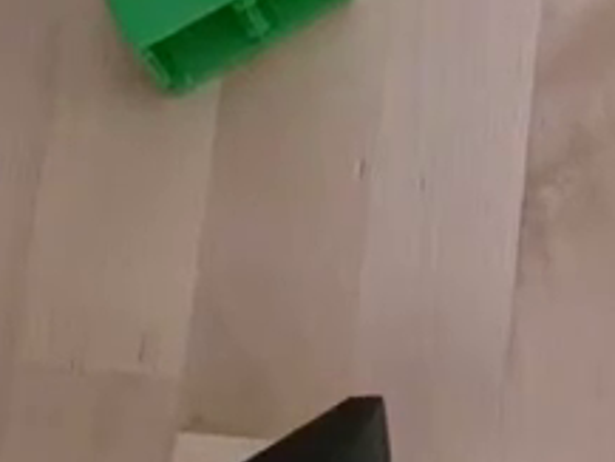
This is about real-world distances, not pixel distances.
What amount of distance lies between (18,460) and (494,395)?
13.5cm

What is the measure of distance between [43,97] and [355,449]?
225mm

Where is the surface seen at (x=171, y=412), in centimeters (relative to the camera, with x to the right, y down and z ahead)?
(-3.7, 5.2, 27.6)

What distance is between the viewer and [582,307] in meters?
0.269

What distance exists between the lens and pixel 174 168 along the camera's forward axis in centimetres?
28.6

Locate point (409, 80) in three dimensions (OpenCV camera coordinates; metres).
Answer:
(0.032, -0.046, 0.284)

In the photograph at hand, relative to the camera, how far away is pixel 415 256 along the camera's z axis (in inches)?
10.87

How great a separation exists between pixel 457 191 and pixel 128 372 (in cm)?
10.8

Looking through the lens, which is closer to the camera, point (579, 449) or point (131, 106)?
point (579, 449)

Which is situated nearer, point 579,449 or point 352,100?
point 579,449

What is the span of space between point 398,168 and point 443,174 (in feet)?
0.045

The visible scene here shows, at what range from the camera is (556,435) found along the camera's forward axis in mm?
264

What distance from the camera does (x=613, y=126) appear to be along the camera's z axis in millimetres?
277

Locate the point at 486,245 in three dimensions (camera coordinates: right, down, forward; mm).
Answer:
(54, 4, 275)

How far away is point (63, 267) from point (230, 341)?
0.168 feet

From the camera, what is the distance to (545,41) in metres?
0.282

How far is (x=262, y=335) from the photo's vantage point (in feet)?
0.907

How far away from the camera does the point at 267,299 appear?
278 mm

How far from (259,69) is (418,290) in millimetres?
81

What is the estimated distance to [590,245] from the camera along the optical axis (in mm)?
272
